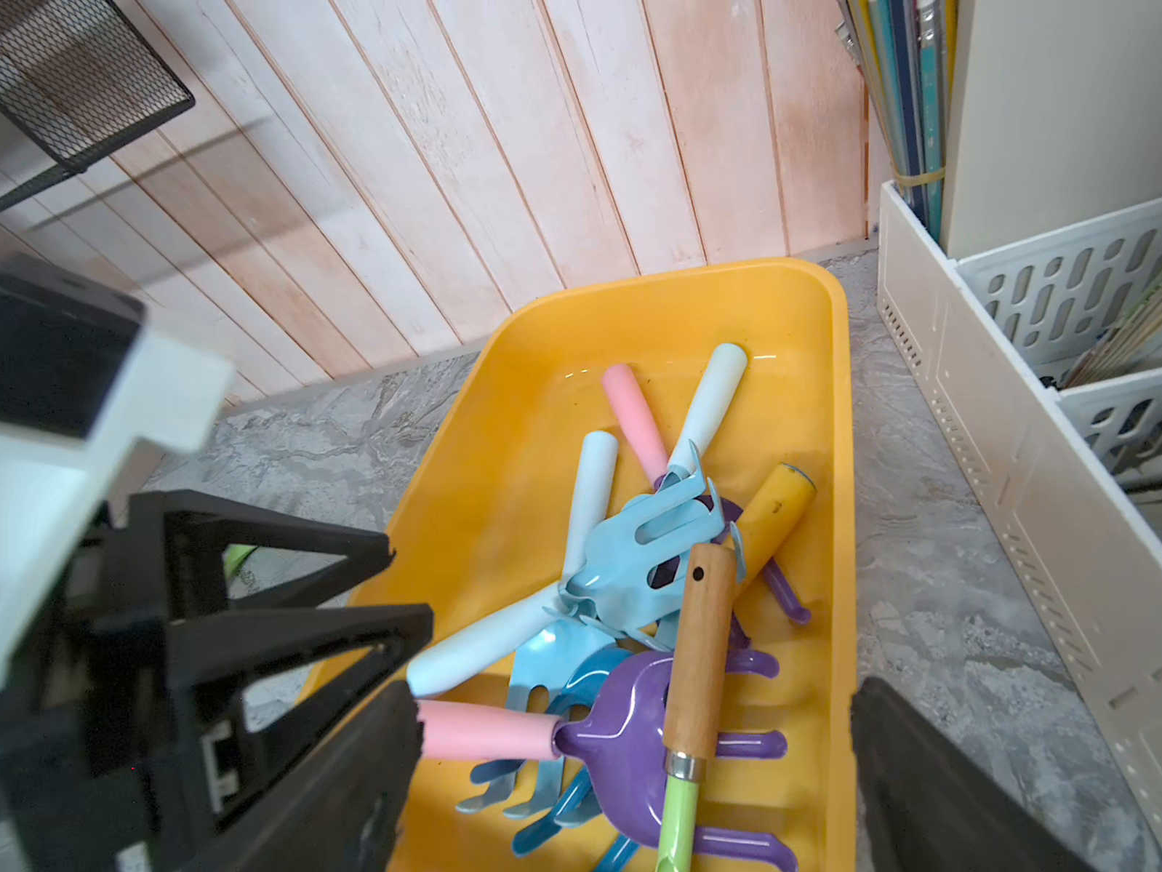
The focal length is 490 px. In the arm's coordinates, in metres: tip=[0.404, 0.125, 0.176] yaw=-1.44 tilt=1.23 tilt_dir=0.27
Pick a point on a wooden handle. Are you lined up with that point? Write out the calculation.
Wooden handle: at (702, 638)
Spot straight below the gripper: (776, 815)
Offset right in the image: about -0.014 m
Offset up in the image: about 0.054 m
Image right, in the arm's axes = (cos(yaw), sin(yaw)) = (cos(-1.44), sin(-1.44)) = (0.130, -0.991)
Image up, in the arm's axes = (-sin(yaw), cos(yaw)) = (0.991, 0.130)
Move = offset right * image right + offset up * image up = -0.014 * (0.130, -0.991) + 0.054 * (0.991, 0.130) = (0.052, 0.021) m
Target = tip + move = (0.404, 0.125) + (0.052, 0.021) = (0.456, 0.146) m
Distance to move = sqrt(0.052^2 + 0.021^2) = 0.056 m
Lined up (within 0.02 m)? 0.056 >= 0.02, so no
